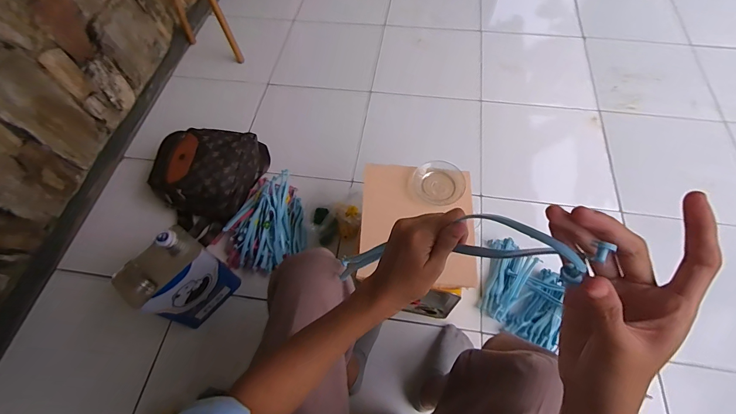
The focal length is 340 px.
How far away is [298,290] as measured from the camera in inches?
20.22

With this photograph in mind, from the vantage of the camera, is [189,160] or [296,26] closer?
[189,160]

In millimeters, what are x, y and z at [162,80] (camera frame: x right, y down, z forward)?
(-734, -451, 1233)

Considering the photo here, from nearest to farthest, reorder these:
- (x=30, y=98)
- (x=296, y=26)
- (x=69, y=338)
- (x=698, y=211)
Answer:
(x=698, y=211)
(x=30, y=98)
(x=69, y=338)
(x=296, y=26)

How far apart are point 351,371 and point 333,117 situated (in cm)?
82.7

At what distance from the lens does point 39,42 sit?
0.867m

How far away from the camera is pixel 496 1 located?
5.264 ft

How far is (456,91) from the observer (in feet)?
4.024

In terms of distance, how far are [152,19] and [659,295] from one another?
153.3 cm

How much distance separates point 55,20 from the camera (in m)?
0.890

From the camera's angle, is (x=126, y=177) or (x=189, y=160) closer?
(x=189, y=160)

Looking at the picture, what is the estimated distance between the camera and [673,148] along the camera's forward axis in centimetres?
102.0

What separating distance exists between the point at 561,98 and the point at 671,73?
326 mm

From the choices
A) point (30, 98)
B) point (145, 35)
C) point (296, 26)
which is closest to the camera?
point (30, 98)

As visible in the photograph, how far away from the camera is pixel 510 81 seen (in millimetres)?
1243

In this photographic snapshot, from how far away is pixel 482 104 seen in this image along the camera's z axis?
118.7 centimetres

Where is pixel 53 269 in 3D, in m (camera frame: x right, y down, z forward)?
(-0.838, 0.166, 0.919)

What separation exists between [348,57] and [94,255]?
1.059 m

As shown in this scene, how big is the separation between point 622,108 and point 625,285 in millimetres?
1185

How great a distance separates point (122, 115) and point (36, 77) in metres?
0.249

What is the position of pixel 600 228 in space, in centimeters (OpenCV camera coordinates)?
(13.8, 1.3, 20.5)

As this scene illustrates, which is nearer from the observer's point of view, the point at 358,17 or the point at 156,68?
the point at 156,68

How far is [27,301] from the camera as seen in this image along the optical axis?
0.850m
